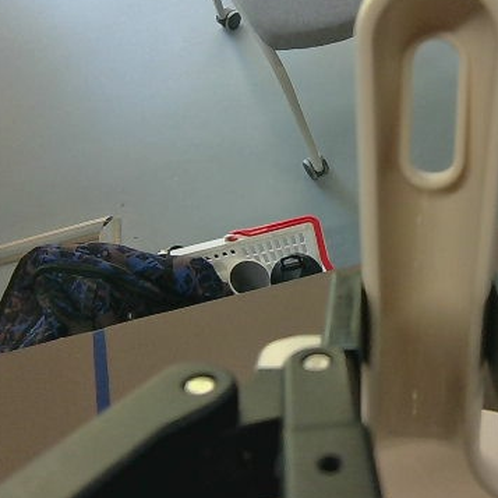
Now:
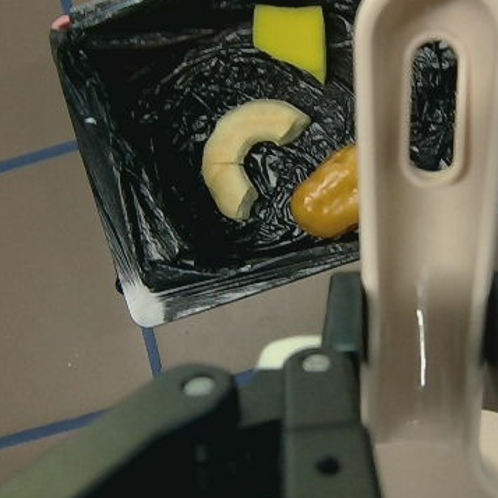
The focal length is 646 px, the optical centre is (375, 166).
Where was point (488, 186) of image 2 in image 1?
moved
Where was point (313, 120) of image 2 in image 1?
out of view
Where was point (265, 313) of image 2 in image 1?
out of view
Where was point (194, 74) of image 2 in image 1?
out of view
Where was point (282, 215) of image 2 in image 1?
out of view
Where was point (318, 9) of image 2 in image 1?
out of view
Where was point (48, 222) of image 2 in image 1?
out of view
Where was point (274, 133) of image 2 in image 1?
out of view
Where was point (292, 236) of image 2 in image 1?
out of view
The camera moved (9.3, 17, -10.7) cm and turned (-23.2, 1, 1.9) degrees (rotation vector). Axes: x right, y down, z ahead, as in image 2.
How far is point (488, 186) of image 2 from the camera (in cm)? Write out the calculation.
In image 1: it moved, so can't triangulate
Estimated depth ≈ 13.2 cm
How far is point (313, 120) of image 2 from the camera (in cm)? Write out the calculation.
In image 1: out of view, so can't triangulate
Estimated depth ≈ 50.2 cm
